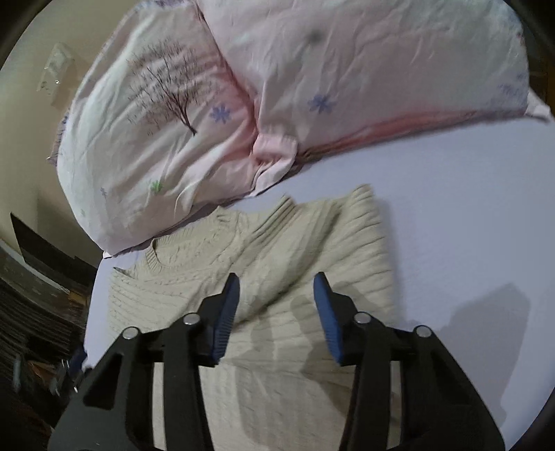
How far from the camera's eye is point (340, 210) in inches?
7.28

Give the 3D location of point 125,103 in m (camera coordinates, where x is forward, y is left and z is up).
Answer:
(0.182, 0.195, 0.163)

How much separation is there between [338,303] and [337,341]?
0.073ft

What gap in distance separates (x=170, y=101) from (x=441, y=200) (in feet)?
1.038

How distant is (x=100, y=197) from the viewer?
0.840ft

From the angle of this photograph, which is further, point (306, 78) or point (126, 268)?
point (126, 268)

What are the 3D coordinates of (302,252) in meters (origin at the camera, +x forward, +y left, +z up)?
(0.175, -0.020, -0.017)

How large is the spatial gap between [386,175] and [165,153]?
0.270 meters

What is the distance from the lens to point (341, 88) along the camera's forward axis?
0.182 m

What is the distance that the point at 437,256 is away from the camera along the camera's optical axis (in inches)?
5.30

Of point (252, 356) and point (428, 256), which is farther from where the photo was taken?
point (252, 356)

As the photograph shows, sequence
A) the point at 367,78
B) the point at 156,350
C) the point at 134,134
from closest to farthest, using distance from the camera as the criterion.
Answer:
the point at 156,350
the point at 367,78
the point at 134,134

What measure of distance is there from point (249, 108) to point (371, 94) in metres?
0.162

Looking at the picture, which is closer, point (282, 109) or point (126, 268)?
point (282, 109)

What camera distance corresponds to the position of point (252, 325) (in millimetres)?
185

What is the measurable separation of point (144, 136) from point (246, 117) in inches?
5.52

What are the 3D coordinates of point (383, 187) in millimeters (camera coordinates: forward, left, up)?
(190, -104, 44)

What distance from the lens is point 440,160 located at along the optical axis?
16.9cm

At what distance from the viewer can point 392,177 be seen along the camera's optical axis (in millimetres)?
190

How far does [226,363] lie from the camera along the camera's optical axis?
0.578 feet

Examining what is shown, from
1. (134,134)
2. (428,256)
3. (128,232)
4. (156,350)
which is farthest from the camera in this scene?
(128,232)

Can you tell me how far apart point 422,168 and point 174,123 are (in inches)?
11.55

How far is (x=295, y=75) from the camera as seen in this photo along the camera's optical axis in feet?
0.583
